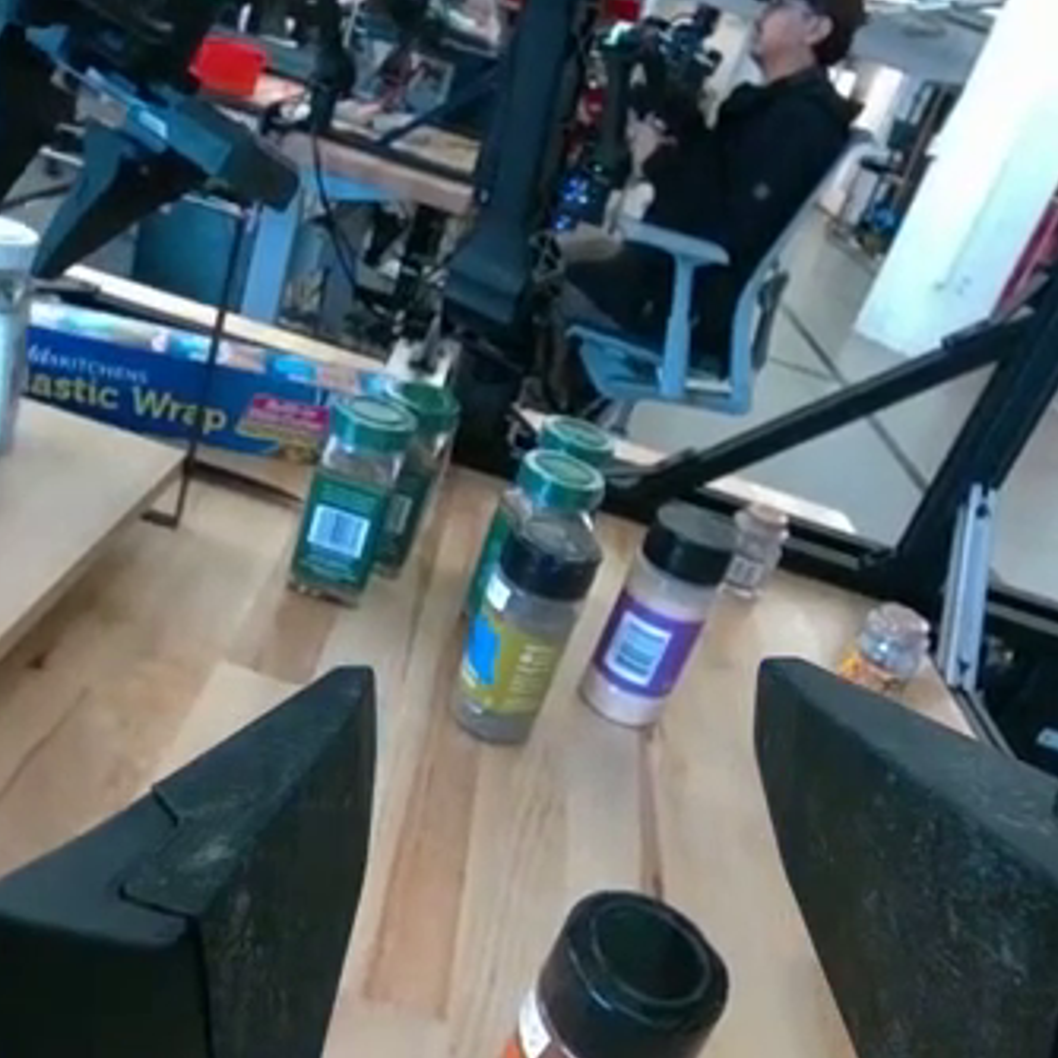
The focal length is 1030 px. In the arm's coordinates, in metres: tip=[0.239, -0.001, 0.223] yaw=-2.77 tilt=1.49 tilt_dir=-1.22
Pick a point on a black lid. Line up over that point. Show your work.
Black lid: at (635, 980)
Where the gripper would land: below the image
Error right in the image ≈ 0.073 m
Error up in the image ≈ 0.095 m
Image right, in the arm's axes = (cos(yaw), sin(yaw)) = (cos(-2.77), sin(-2.77)) = (-0.932, -0.363)
Image up, in the arm's axes = (-sin(yaw), cos(yaw)) = (0.363, -0.932)
Move = error right × image right + error up × image up = 0.073 × (-0.932, -0.363) + 0.095 × (0.363, -0.932) = (-0.034, -0.115) m
Target = tip + move = (0.239, -0.001) + (-0.034, -0.115) = (0.205, -0.116) m
Distance to move = √((-0.034)² + (-0.115)²) = 0.120 m
Lined up already (within 0.02 m)? 0.120 ≥ 0.02, so no
